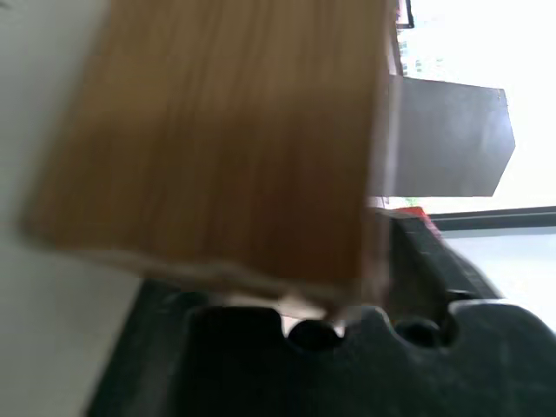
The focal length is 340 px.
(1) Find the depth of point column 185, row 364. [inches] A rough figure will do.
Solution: 2 inches
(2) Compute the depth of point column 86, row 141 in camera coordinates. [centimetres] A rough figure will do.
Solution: 8 centimetres
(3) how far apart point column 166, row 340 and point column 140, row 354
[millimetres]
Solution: 5 millimetres
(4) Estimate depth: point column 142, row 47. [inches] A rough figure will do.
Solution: 4 inches
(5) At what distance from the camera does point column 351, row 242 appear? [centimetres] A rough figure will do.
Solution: 7 centimetres
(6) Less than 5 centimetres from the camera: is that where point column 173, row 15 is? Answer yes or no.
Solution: no
